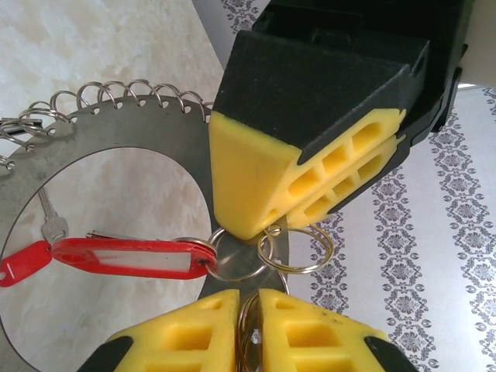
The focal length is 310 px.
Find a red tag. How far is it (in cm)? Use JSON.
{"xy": [18, 266], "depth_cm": 23.6}
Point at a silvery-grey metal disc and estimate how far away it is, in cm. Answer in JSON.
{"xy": [171, 132], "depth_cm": 13.8}
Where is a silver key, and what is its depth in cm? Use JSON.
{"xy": [56, 228], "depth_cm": 27.2}
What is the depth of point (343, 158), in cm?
9.4
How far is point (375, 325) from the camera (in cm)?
54.7
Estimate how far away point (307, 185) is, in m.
0.097
